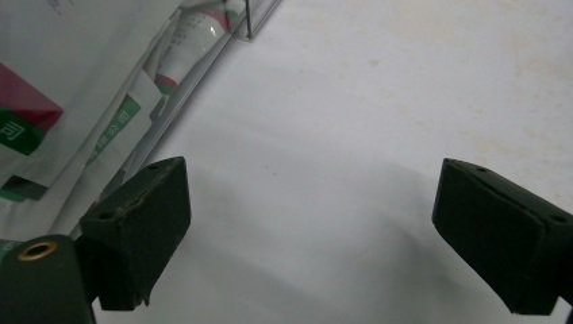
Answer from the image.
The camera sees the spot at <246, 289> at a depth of 9.8cm.
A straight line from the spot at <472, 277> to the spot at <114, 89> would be 13.2cm long.
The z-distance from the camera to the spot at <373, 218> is 11.1cm.
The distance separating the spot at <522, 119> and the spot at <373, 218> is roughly 9.1cm.
